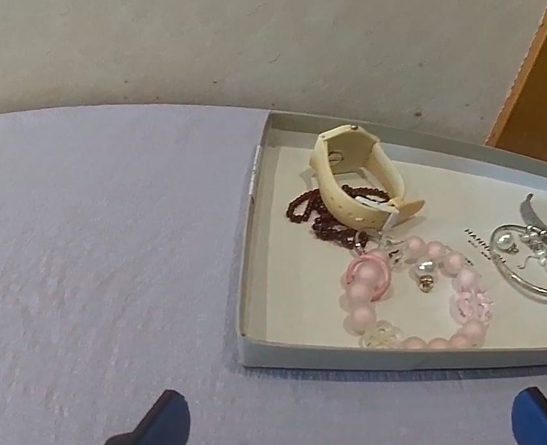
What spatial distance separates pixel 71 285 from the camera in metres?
0.20

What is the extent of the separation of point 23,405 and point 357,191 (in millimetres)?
235

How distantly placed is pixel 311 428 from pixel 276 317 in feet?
0.19

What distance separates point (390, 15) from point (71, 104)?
32.2 centimetres

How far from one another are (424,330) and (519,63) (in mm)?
285

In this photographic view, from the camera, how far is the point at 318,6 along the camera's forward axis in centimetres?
29.9

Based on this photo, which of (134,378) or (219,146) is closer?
(134,378)

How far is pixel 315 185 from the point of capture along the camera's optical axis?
0.882 ft

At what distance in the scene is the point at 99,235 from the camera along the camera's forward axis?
0.742ft

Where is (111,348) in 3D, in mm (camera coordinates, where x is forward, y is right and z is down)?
(173, -81, 57)

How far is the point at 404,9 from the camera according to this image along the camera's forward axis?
0.953 feet

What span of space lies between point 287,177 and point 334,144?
4.0 cm

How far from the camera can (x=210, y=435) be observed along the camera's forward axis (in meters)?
0.15

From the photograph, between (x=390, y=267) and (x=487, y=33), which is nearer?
(x=390, y=267)

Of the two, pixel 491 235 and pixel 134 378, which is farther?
pixel 491 235

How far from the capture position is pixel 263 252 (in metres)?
0.22

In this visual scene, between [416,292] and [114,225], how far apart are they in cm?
18.5

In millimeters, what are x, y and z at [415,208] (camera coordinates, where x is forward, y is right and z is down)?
(238, 89, -10)

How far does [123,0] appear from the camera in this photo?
0.30 meters

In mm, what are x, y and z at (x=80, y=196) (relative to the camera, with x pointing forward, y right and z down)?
(251, -135, -22)

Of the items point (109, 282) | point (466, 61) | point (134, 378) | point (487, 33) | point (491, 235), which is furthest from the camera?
point (466, 61)

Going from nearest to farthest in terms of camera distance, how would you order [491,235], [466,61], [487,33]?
[491,235], [487,33], [466,61]

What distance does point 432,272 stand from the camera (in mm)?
217
